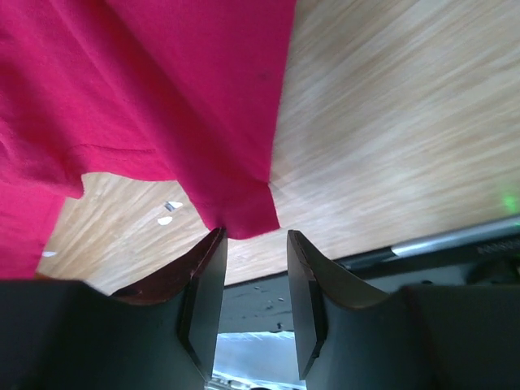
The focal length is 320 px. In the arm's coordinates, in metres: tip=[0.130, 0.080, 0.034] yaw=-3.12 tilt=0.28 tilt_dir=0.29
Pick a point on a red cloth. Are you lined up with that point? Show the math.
Red cloth: at (152, 89)
Spot straight below the gripper: (264, 206)
Offset right in the image ≈ -0.045 m
Offset up in the image ≈ 0.059 m
Image right, in the arm's axes = (cos(yaw), sin(yaw)) = (cos(-3.12), sin(-3.12)) = (-1.000, -0.022)
Image up, in the arm's axes = (-sin(yaw), cos(yaw)) = (0.022, -1.000)
Move = offset right * image right + offset up * image up = -0.045 * (-1.000, -0.022) + 0.059 * (0.022, -1.000) = (0.046, -0.058) m
New position = tip + move = (0.130, 0.080) + (0.046, -0.058) = (0.176, 0.022) m
Distance to move = sqrt(0.046^2 + (-0.058)^2) = 0.074 m
Lined up (within 0.02 m)? 0.074 >= 0.02, so no
